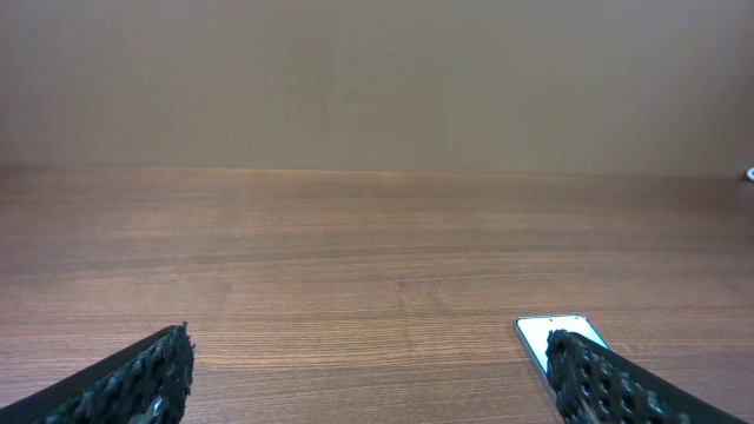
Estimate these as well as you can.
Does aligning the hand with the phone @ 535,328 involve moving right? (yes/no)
yes
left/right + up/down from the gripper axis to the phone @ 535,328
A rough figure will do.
Move 14 cm to the right and 17 cm down.
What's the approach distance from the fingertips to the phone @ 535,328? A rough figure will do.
The phone @ 535,328 is 19 cm ahead.
